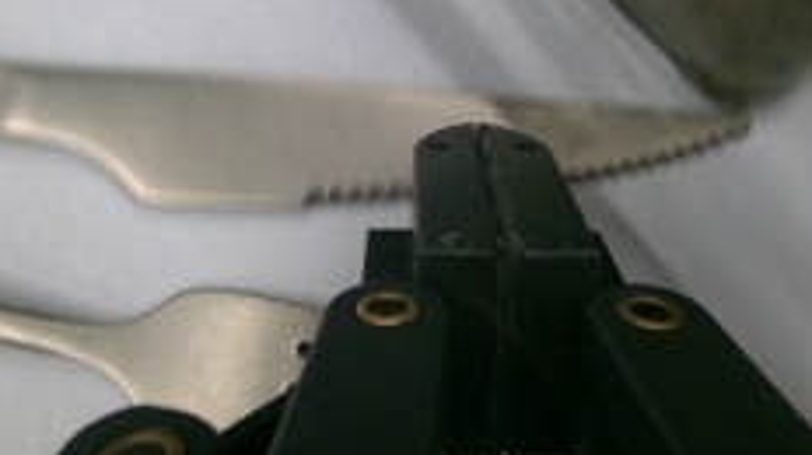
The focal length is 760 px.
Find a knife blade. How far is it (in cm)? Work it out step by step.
Pixel: (211, 141)
Opposite edges: (194, 208), (203, 75)
Span in the image = √((203 - 194)² + (208 - 75)²) = 133 px
Physical span ≈ 2.1 cm
Distance = focal length × physical span / span in the image = 760 × 2.1 / 133 = 12.0 cm
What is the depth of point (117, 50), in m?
0.125
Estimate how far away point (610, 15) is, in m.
0.127
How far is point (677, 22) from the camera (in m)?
0.116
